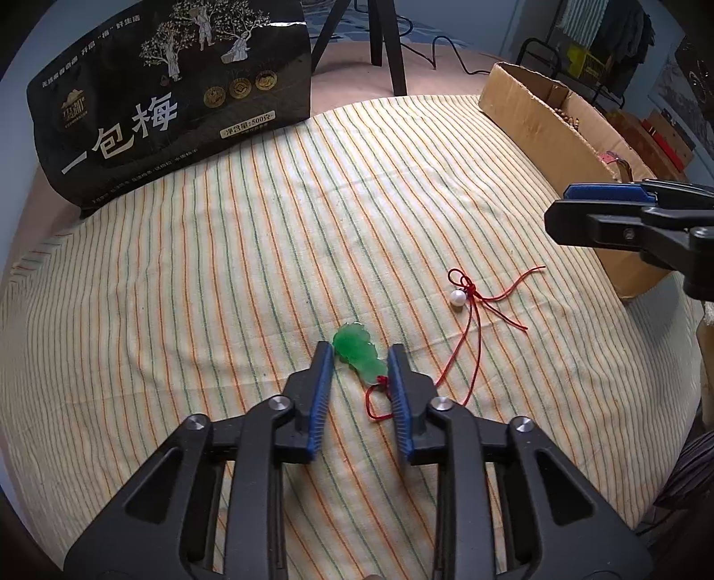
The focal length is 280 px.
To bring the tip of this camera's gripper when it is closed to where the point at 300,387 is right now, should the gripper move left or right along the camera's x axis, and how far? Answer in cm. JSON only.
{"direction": "left", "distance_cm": 1.9}

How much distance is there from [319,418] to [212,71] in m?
0.216

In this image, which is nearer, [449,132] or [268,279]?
[268,279]

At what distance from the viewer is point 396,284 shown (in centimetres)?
13.7

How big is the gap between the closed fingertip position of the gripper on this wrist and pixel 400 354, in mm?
27

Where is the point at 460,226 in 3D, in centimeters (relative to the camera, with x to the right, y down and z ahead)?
(6.2, -3.4, 15.7)

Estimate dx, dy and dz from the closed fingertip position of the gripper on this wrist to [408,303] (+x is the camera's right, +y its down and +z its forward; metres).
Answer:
(0.025, -0.024, 0.003)

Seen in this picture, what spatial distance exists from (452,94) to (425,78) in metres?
0.052

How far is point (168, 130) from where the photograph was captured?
14.0 cm

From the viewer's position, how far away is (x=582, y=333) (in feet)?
0.429

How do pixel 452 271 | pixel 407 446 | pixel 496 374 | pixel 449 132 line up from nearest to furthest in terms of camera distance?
pixel 407 446 → pixel 496 374 → pixel 452 271 → pixel 449 132

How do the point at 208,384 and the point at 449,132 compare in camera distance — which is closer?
the point at 208,384

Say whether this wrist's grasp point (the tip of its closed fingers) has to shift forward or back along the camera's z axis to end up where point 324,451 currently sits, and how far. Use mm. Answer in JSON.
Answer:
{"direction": "back", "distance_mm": 30}

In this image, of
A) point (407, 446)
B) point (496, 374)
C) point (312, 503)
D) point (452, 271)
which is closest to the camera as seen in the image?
point (407, 446)

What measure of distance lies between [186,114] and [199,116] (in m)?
0.010

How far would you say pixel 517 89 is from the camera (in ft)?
0.554

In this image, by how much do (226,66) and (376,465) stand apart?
253 mm

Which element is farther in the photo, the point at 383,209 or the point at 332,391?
the point at 383,209

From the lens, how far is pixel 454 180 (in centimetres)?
17.6

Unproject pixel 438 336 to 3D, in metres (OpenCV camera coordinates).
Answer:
(0.039, 0.026, 0.126)

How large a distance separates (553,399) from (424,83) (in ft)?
1.142

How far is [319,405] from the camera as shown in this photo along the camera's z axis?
0.083 meters

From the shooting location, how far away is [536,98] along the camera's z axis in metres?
0.153

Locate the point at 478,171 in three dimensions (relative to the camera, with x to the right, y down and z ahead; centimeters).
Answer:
(9.3, -8.5, 18.5)

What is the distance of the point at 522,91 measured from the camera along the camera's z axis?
0.537 ft

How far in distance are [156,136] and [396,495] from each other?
0.857ft

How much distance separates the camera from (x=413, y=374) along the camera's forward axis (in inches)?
3.83
